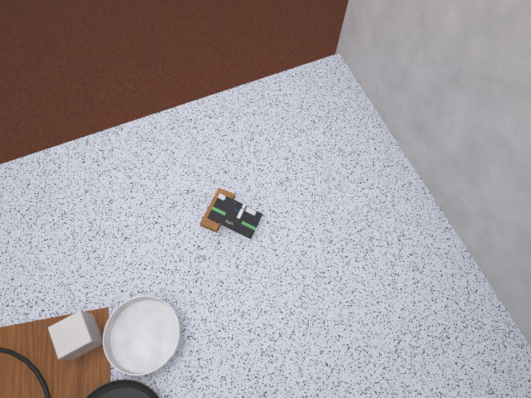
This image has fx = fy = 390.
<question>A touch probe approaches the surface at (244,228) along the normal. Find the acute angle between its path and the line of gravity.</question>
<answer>12 deg</answer>
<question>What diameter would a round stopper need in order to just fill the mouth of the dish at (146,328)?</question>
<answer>11.4 cm</answer>
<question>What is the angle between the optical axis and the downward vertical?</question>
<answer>24 deg</answer>
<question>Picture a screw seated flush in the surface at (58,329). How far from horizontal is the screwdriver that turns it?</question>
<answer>90 deg</answer>
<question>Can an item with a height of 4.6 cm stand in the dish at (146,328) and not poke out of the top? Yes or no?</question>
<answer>No</answer>
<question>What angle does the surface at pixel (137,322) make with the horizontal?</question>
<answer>0 deg</answer>
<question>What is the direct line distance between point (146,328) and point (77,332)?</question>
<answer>10.1 cm</answer>
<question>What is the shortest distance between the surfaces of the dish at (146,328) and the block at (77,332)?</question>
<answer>0.8 cm</answer>
